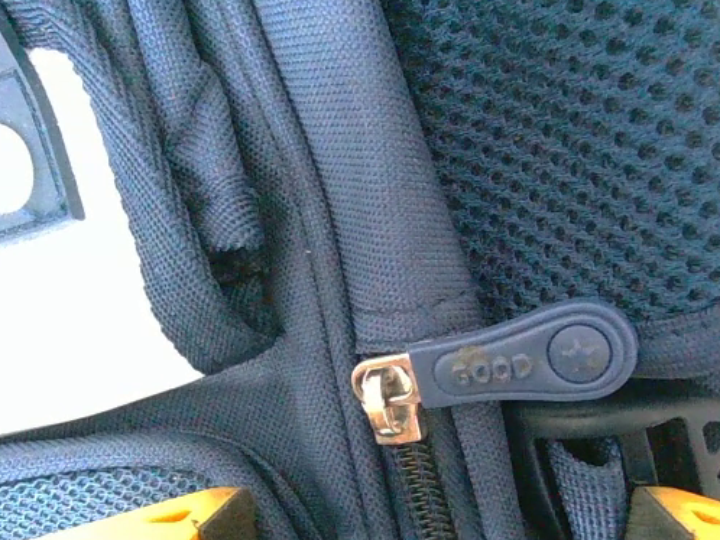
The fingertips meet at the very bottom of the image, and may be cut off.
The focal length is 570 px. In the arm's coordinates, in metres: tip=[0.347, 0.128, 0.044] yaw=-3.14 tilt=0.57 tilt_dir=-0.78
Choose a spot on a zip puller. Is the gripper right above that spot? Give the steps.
Zip puller: pixel (521, 358)
Going straight down, the gripper lands at: (441, 515)
Error right in the picture ≈ 0.016 m
Error up in the picture ≈ 0.028 m
Picture right, in the arm's axes = (cos(yaw), sin(yaw)) = (cos(-3.14), sin(-3.14)) = (-1.000, -0.002)
Picture up, in the arm's axes = (-sin(yaw), cos(yaw)) = (0.002, -1.000)
Move = error right * picture right + error up * picture up = 0.016 * (-1.000, -0.002) + 0.028 * (0.002, -1.000) = (-0.016, -0.028) m
Goal = tip + move = (0.347, 0.128) + (-0.016, -0.028) = (0.331, 0.100) m
Distance to move = sqrt((-0.016)^2 + (-0.028)^2) = 0.032 m
Lined up (within 0.02 m)? 0.032 >= 0.02, so no
